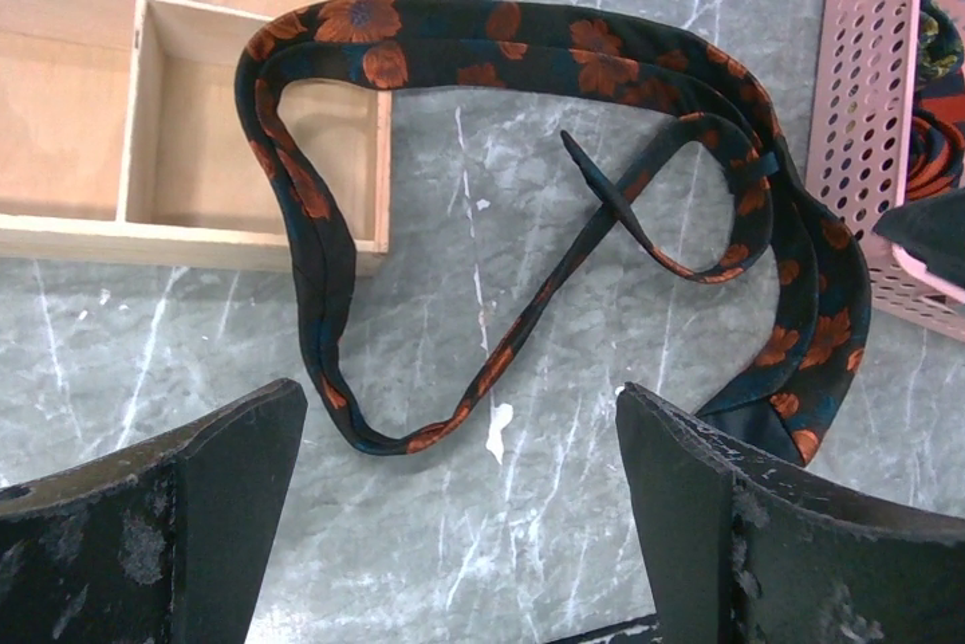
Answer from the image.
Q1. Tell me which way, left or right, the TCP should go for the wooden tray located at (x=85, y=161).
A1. left

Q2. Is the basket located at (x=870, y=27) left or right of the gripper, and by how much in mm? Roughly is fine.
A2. right 281

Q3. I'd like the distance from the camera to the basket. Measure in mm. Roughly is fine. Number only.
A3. 407

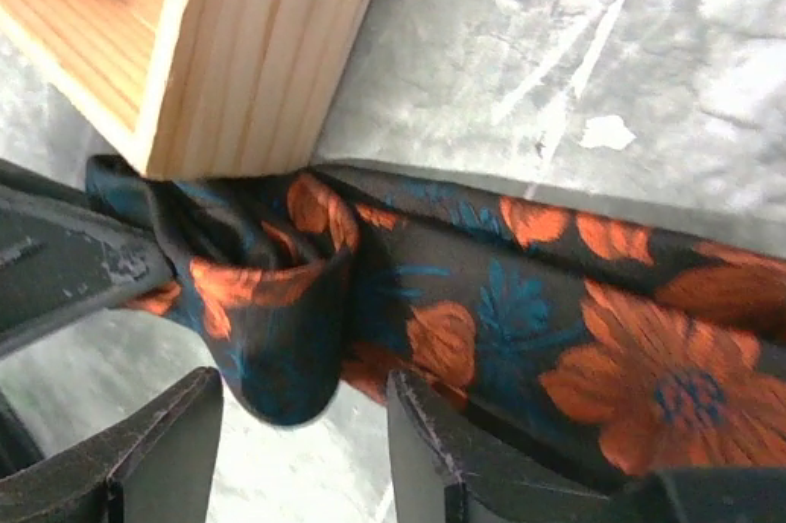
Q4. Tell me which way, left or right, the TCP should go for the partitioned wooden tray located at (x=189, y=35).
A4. left

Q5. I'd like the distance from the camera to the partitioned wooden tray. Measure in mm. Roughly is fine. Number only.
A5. 125

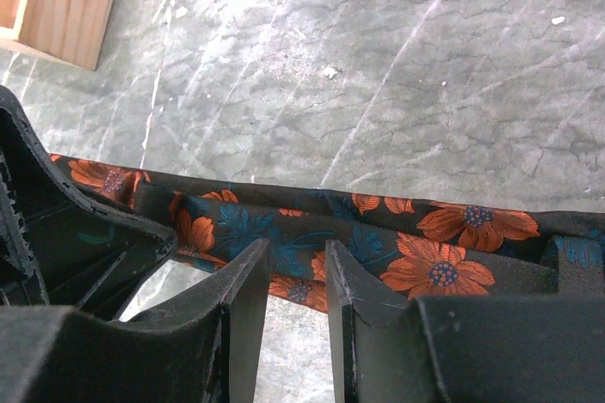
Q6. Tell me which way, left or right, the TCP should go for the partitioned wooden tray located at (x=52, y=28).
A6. left

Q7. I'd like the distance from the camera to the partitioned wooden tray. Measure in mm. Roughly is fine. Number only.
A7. 226

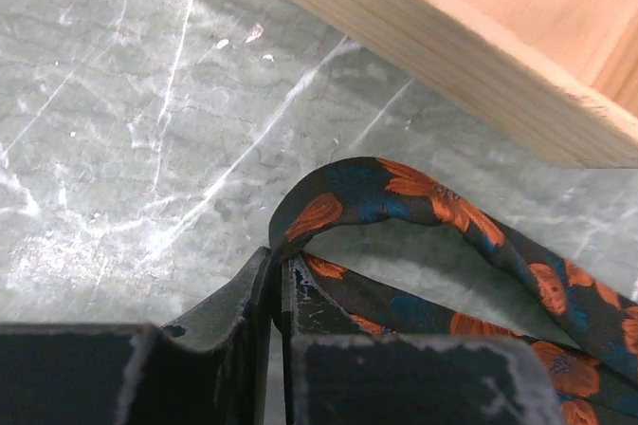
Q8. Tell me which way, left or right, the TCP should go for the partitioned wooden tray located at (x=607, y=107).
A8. right

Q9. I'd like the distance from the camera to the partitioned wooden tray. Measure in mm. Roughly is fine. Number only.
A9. 115

